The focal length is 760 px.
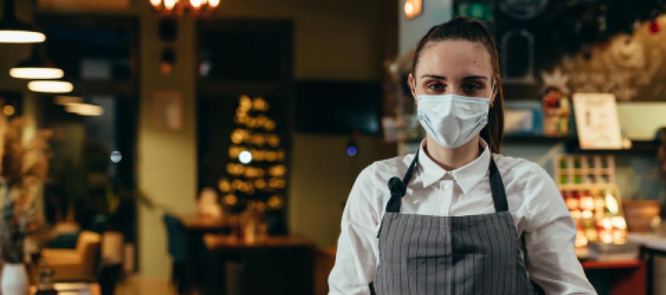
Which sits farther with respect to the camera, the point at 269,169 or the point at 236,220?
the point at 269,169

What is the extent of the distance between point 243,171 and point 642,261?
6693 millimetres

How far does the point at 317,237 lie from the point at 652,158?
557cm

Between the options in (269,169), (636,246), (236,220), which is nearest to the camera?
(636,246)

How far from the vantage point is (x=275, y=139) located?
10758 millimetres

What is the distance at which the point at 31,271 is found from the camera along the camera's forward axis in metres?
4.66

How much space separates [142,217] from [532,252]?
30.1 ft

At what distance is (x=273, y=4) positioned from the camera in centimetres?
1020

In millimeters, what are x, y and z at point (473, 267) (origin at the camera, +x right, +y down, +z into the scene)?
(265, 227, 1440)

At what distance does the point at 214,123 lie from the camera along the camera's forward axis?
10.7 m

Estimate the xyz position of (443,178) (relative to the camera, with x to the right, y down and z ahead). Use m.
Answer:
(0.22, 0.06, 1.55)

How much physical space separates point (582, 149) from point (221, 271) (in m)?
3.89

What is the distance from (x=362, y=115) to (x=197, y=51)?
2389 millimetres

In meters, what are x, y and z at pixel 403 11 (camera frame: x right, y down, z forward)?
(0.49, -0.93, 5.25)

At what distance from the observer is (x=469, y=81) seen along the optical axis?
1514 mm

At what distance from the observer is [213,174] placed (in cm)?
1062

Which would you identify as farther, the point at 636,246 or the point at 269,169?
the point at 269,169

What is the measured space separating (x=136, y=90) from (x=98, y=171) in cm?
126

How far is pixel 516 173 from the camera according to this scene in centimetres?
154

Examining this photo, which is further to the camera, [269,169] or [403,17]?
[269,169]

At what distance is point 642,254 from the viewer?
4.99 m

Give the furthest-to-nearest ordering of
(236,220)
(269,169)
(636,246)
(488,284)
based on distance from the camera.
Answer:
(269,169) > (236,220) > (636,246) > (488,284)

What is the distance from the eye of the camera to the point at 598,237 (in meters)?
4.99
